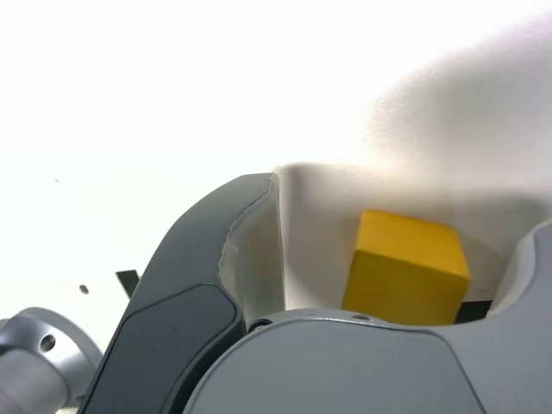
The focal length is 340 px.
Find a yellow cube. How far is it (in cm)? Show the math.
Position in the image: (409, 276)
Edges: (353, 259), (468, 284)
Apparent size = √((468 - 353)² + (284 - 259)²) = 118 px
Physical size ≈ 4.0 cm
Depth = focal length × physical size / apparent size = 340 × 4.0 / 118 = 11.5 cm
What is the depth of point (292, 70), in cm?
14.3
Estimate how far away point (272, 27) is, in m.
0.14
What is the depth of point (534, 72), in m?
0.12
